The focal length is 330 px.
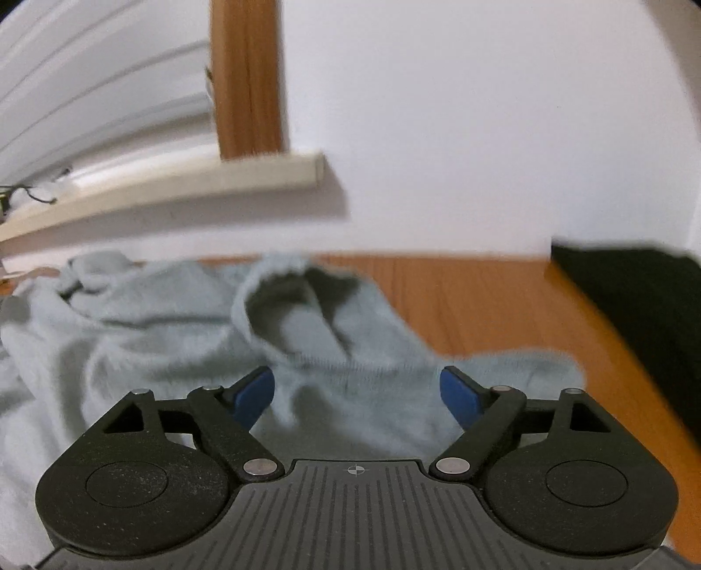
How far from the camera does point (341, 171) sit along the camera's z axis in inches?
12.36

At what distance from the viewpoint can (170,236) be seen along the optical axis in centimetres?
35.8

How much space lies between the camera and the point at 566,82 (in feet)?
0.80

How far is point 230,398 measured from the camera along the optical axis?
0.09 metres

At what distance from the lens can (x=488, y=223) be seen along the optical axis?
1.088 ft

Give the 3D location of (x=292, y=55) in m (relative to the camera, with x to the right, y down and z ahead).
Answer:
(-0.065, -0.234, 0.253)

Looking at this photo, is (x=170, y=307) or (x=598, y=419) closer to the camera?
(x=598, y=419)

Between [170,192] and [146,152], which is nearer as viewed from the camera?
[170,192]

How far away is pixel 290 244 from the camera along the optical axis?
357mm

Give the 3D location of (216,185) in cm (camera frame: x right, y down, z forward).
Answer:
(-14.0, -11.0, 29.0)

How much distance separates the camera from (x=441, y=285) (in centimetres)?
29.8

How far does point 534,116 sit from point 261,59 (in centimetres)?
27.8

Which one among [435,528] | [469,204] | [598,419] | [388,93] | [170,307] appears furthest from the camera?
[469,204]

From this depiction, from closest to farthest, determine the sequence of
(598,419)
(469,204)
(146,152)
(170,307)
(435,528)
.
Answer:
(435,528) → (598,419) → (170,307) → (469,204) → (146,152)

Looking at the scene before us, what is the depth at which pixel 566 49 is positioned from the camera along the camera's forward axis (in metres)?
0.22

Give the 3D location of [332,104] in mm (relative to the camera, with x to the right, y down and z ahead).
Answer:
(-25, -187, 280)

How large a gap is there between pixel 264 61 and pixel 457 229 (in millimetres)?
263

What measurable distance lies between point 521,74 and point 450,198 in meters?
0.16

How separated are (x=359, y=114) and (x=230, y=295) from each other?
0.674ft

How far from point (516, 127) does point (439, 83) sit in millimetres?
91

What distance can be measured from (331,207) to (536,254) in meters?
0.24

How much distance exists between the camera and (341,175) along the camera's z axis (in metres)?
0.32

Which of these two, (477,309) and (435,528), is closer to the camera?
(435,528)
